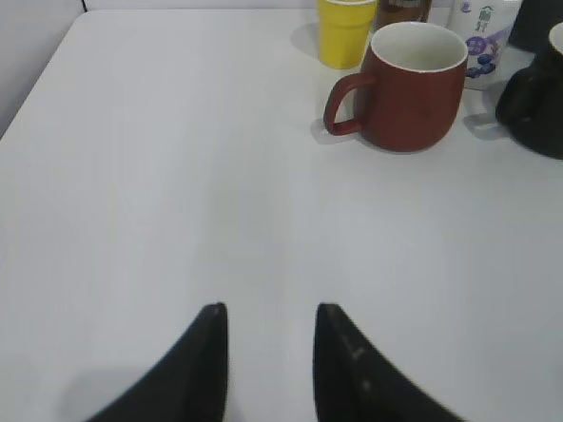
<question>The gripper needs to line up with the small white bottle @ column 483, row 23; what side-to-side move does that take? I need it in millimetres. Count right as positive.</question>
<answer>199</answer>
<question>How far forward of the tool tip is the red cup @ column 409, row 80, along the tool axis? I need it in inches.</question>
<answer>11.0</answer>
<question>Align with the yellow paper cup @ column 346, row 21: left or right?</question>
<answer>right</answer>
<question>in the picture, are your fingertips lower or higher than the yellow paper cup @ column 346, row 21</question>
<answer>lower</answer>
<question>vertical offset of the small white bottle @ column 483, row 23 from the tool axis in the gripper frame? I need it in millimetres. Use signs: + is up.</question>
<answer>82</answer>
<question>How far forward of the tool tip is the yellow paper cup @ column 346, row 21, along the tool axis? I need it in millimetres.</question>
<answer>404</answer>
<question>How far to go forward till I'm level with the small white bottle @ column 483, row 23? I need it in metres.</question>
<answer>0.363</answer>
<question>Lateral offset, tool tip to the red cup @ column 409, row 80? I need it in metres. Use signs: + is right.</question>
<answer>0.112</answer>
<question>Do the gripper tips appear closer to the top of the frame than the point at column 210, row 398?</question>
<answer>yes</answer>
